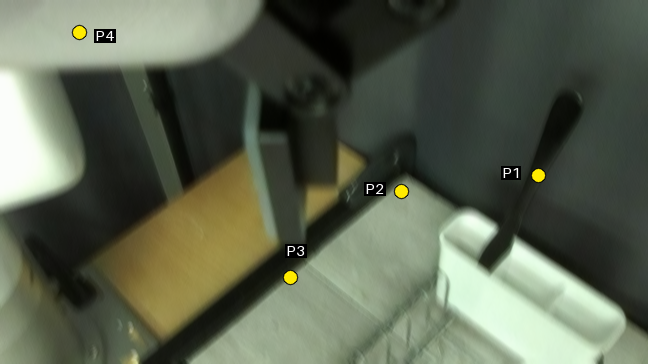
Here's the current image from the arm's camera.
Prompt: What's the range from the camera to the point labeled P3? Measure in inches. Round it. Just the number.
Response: 25

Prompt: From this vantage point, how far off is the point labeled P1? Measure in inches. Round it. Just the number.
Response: 19

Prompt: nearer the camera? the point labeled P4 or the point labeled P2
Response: point labeled P4

